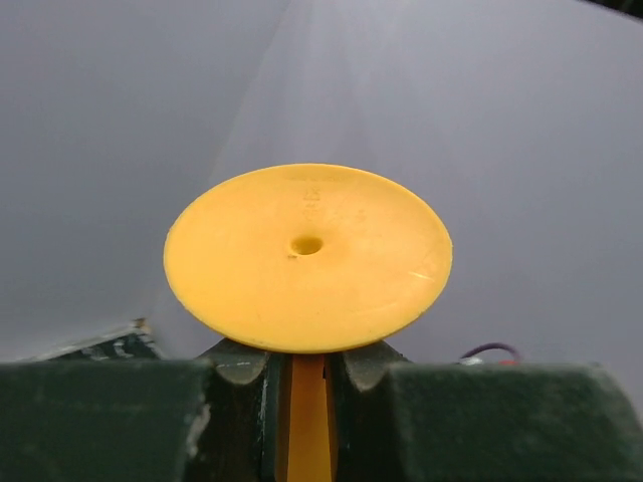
Q: Which is nearer to the camera, would you say: the spot at pixel (183,78) or the spot at pixel (125,374)?
A: spot at pixel (125,374)
Q: Which of the spot at pixel (17,58) and the spot at pixel (86,134) is at the front, depth-wise?
A: spot at pixel (17,58)
Q: How far off is the spot at pixel (166,111) from whoever took this picture? Use inches. Digits only.
A: 28.4
Q: Does the spot at pixel (195,148) fall at a range of less than 20 inches from the camera? Return a boolean.
A: false
Q: How far from the camera would you say the spot at pixel (515,115) is? Use inches. Digits only.
A: 22.7
Q: I'd like to know the distance between the spot at pixel (86,134) and the spot at pixel (17,58). Use inches. Digits only.
A: 5.5
